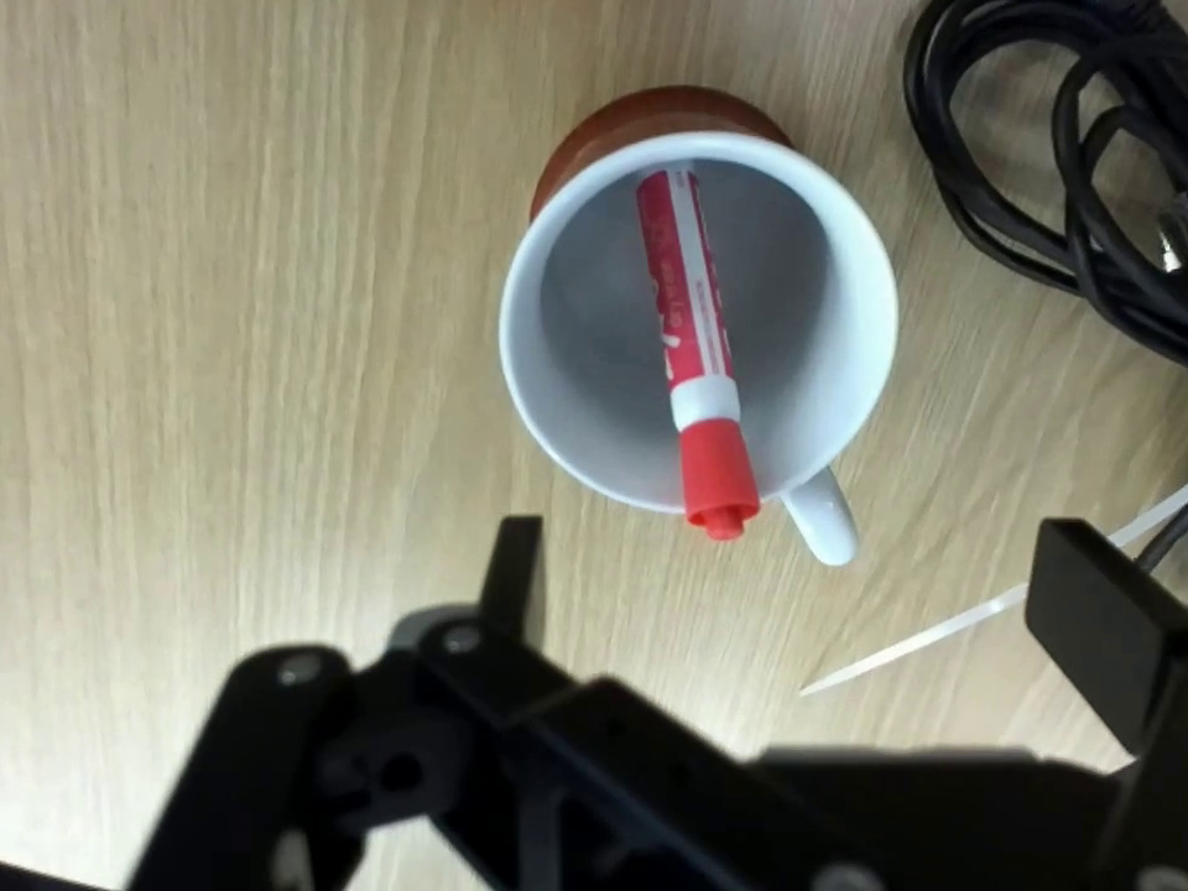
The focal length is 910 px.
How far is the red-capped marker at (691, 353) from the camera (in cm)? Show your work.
True span ~ 1.6 cm
Opposite edges: (666, 359), (728, 347)
Apparent span = sqrt((728 - 666)**2 + (359 - 347)**2) = 63 px
Distance = focal length * true span / apparent span = 910 * 1.6 / 63 = 23.1 cm
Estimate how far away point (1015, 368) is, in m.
0.315
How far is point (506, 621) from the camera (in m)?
0.125
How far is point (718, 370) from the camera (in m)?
0.227
